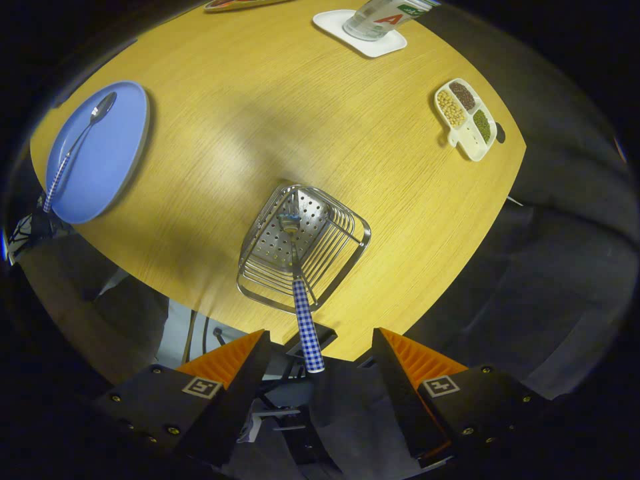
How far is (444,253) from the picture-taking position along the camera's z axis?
1.116 feet

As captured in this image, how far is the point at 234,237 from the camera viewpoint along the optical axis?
0.246 m

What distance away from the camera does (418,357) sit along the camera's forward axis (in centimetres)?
9.6

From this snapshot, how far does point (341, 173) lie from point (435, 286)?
29.3cm

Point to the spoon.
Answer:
(83, 137)

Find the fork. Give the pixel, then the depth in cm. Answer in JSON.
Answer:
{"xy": [306, 327], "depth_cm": 16.3}

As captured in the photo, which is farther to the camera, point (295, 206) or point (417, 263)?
point (417, 263)

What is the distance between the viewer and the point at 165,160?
18.9 cm

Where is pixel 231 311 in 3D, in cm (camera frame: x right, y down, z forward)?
(-12.9, 11.6, 28.0)

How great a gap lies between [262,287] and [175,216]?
154 millimetres

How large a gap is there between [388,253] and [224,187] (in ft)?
0.792

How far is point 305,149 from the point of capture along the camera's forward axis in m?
0.230

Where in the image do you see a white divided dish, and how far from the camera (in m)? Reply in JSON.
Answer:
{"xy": [467, 120], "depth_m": 0.246}

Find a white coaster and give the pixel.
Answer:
[389,43]

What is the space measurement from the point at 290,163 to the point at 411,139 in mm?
172

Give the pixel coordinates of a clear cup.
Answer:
[376, 19]

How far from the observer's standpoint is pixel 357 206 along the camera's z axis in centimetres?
27.0

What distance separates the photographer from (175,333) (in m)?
1.038

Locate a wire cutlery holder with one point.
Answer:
(353,248)

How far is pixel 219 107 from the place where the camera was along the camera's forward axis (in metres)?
0.184

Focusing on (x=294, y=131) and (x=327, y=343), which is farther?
(x=327, y=343)

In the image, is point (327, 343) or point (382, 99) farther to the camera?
point (327, 343)

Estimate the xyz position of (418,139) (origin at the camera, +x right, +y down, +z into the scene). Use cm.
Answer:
(13.7, -16.6, 25.6)
